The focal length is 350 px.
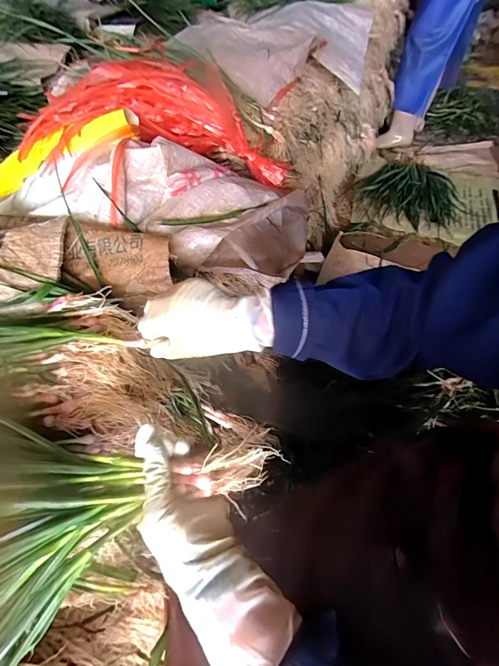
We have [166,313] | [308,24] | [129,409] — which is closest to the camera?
[166,313]

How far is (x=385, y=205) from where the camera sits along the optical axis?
143.2 cm

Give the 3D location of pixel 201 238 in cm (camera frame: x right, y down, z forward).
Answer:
(-7.5, -15.0, 55.1)

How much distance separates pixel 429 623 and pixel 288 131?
904 mm

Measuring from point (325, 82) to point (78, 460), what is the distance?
116.1 centimetres

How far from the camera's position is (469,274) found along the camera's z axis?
0.894 feet

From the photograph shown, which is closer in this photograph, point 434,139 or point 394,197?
point 394,197

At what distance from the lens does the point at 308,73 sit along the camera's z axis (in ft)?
3.010

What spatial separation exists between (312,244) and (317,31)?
62.7 cm

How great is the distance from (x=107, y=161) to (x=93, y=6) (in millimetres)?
902

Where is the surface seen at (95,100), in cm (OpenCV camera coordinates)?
(-29.6, -44.7, 66.7)

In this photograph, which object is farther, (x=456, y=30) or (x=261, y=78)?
(x=456, y=30)

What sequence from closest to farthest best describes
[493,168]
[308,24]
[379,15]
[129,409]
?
[129,409] < [308,24] < [379,15] < [493,168]

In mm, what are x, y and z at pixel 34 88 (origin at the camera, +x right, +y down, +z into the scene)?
(-638, -730, 1039)

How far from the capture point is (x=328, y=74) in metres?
1.000

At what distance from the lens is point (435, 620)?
0.340m

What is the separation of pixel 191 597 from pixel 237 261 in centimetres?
48.6

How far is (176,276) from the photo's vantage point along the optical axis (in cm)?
55.3

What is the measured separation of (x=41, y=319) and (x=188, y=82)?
517mm

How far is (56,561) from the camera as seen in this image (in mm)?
314

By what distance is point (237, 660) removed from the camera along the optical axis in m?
0.272

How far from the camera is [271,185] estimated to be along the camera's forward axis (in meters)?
0.760
